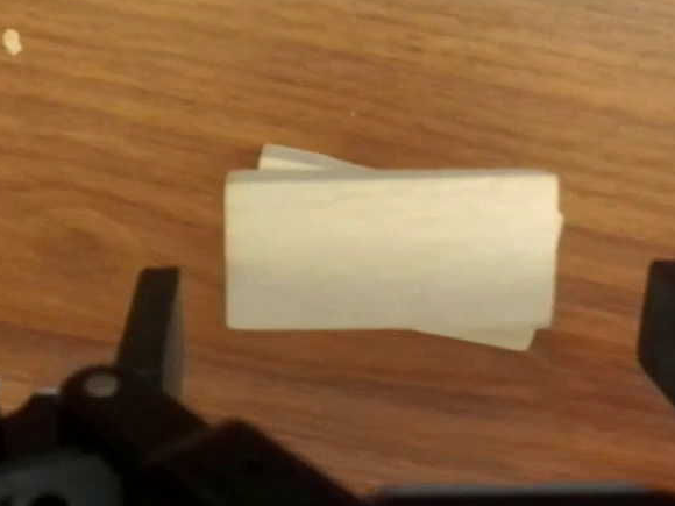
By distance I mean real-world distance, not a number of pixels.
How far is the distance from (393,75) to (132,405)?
0.382ft

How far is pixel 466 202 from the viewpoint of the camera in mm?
176

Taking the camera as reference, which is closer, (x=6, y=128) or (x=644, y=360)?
(x=644, y=360)

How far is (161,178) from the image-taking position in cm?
20.3

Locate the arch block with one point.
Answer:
(510,337)

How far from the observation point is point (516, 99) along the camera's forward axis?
0.20 m

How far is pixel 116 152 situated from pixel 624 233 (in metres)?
0.12

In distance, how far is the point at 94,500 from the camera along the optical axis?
114 millimetres

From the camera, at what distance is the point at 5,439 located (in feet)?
0.36

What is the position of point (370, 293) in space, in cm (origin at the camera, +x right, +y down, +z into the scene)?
(0.7, 0.8, 17.9)

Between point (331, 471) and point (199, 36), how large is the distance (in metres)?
0.11

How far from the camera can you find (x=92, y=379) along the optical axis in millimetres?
113

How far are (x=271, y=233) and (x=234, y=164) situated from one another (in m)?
0.03

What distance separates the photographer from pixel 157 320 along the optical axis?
13.1 cm

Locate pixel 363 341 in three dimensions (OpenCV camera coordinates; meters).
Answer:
(0.006, 0.022, 0.214)

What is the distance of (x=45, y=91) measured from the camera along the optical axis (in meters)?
0.20

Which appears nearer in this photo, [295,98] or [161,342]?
[161,342]

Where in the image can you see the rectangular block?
[392, 248]

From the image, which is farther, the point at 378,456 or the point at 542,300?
the point at 378,456
